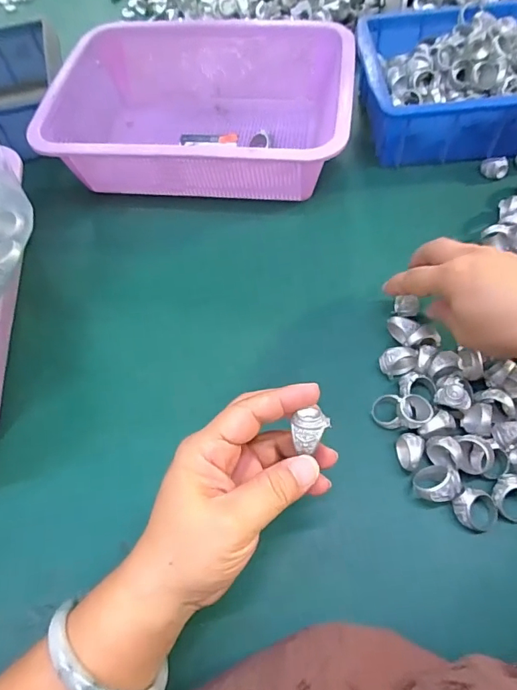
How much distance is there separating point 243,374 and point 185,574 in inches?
7.43

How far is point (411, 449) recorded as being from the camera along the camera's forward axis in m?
0.314

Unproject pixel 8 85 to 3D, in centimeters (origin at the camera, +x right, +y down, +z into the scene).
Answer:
(-33.0, -34.3, 59.9)

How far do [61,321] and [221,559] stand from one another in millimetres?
282

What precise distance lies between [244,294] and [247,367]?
2.88 inches

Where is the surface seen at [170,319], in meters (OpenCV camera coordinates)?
(-0.080, -0.023, 0.412)

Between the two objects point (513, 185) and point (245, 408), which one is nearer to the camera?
point (245, 408)

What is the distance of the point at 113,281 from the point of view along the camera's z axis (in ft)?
1.422

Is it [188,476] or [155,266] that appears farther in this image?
[155,266]

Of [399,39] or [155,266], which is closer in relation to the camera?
[155,266]

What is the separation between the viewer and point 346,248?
0.435m

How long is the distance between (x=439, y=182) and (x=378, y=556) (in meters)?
0.368

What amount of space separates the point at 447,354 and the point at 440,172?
0.233 m

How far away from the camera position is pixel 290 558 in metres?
0.310

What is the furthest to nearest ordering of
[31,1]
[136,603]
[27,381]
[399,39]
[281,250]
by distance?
[31,1] > [399,39] > [281,250] > [27,381] > [136,603]

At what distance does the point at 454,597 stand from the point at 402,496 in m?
0.067

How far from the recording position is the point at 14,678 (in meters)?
0.223

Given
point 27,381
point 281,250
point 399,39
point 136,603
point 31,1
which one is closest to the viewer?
point 136,603

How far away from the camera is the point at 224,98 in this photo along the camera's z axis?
21.95 inches

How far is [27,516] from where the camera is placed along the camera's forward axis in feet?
1.081

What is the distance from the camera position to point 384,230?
446mm

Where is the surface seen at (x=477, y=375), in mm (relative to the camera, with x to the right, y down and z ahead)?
(164, 23, 339)

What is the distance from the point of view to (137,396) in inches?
14.77
